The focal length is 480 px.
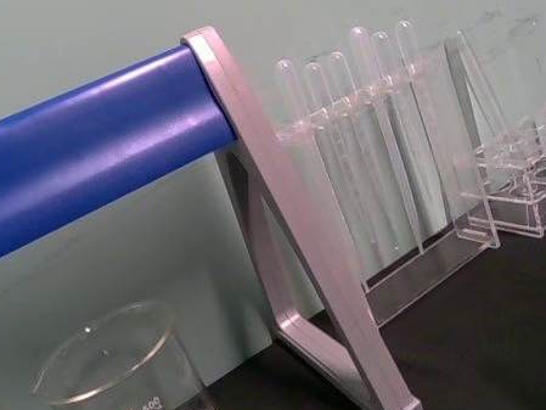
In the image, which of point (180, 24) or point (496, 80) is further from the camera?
point (496, 80)

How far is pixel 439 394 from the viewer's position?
0.383 meters

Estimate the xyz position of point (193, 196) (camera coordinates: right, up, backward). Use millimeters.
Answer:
(-78, 9, -467)

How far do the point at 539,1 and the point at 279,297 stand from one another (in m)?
0.540

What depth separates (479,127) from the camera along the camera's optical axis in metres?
0.610

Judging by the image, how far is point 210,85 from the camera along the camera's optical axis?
30.1 cm

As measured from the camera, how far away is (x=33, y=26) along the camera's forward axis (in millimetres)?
393

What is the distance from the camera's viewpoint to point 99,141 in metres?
0.277

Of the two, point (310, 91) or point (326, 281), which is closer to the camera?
point (326, 281)

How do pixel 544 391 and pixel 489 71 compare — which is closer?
pixel 544 391

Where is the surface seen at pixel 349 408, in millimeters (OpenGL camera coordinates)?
(61, -163, -404)

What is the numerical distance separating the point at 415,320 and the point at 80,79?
1.236ft

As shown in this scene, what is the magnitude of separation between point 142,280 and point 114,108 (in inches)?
8.66

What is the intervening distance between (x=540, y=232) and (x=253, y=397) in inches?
13.14

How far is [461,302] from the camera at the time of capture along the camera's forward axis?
0.461 m

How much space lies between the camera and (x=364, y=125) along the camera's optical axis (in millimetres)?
523

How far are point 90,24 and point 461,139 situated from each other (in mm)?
422

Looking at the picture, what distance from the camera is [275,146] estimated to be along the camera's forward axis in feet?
1.039

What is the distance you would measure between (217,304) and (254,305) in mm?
42

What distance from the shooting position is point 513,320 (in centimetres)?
42.4

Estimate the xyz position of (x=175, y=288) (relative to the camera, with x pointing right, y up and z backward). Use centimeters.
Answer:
(-9.6, -8.2, -47.3)
